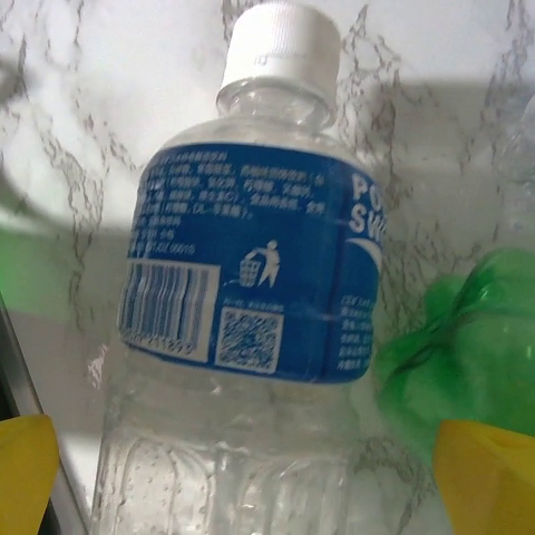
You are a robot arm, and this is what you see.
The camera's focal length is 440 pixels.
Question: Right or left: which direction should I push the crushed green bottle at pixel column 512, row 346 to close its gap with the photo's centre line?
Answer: Left.

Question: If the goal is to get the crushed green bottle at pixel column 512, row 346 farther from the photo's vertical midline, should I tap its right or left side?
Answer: Left.

